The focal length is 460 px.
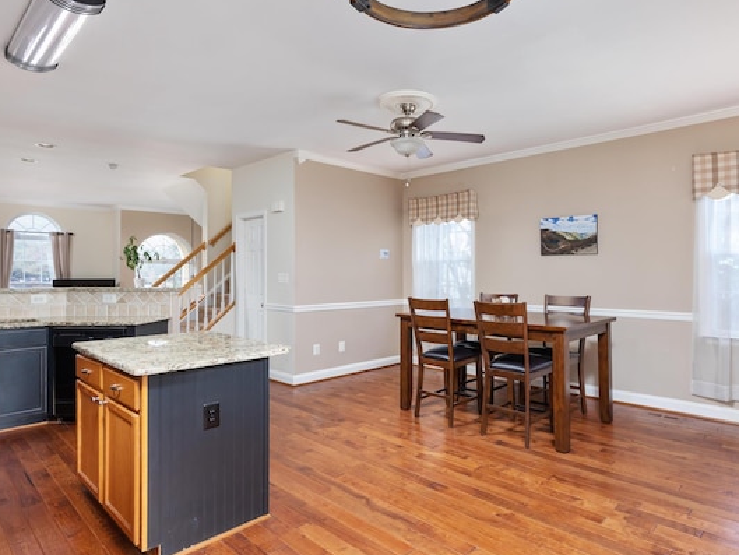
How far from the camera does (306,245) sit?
5141 millimetres

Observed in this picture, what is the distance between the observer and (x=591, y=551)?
195 centimetres

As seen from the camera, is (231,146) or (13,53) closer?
(13,53)

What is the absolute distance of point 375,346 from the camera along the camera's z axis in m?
5.87

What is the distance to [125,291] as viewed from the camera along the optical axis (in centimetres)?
431

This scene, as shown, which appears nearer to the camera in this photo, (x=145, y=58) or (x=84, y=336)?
(x=145, y=58)

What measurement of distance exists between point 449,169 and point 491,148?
0.81 m

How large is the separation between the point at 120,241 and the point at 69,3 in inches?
349

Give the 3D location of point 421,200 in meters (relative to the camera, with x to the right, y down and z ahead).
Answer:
(0.67, -0.97, 5.92)

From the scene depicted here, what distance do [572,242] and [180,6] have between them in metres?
3.83

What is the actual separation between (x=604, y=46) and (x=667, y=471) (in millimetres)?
2573

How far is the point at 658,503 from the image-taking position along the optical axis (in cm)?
234

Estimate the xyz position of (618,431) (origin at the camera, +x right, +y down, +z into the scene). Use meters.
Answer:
(1.93, 1.19, 3.46)

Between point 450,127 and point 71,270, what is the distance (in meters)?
9.17

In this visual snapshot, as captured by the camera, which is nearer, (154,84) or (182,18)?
(182,18)

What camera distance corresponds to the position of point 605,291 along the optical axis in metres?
4.36

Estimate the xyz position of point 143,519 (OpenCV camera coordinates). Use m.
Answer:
(-0.92, 0.99, 1.90)

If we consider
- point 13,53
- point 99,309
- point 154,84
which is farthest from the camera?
point 99,309

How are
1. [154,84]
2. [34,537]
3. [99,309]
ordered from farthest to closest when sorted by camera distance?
[99,309]
[154,84]
[34,537]

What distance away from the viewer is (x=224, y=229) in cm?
686

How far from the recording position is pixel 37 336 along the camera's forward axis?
148 inches

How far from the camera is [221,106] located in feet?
12.4

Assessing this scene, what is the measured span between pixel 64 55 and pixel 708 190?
475 centimetres
